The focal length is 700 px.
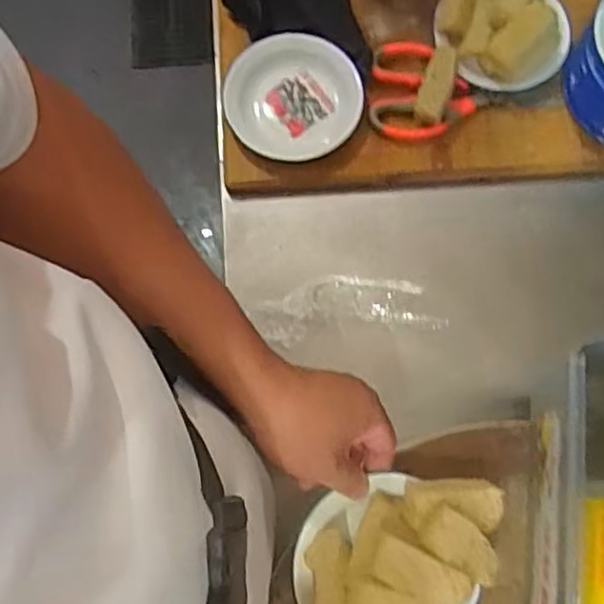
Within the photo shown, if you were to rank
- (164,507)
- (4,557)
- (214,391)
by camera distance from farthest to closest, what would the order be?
(214,391) > (164,507) > (4,557)

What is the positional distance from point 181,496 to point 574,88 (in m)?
0.553

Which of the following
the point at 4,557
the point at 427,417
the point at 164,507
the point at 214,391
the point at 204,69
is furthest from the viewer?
the point at 204,69

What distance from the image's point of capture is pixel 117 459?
29.4 centimetres

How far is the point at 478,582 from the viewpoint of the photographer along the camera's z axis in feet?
1.564

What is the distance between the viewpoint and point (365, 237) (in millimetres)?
700

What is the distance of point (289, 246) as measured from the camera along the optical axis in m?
0.698

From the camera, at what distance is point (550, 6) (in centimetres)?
64.8

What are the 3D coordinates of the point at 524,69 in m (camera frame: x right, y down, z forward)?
(0.220, -0.230, 0.672)

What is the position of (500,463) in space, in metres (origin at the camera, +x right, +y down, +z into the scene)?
(0.157, 0.127, 0.543)

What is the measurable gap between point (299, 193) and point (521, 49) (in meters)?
0.258

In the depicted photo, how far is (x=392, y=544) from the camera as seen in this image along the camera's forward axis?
0.470 meters

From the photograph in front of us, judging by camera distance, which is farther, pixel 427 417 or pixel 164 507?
pixel 427 417

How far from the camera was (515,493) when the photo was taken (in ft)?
1.747

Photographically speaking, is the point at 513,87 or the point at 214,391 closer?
the point at 214,391

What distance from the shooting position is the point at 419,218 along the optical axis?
70.3 cm

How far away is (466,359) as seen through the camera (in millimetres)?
671

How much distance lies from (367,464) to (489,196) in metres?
0.326

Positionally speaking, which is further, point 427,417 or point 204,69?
point 204,69

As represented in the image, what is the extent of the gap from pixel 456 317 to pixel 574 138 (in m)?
0.215

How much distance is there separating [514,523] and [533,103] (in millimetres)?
414

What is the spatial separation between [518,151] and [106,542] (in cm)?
56.2

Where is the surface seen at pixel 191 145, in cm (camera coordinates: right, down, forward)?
(-24.3, -34.9, 156.6)
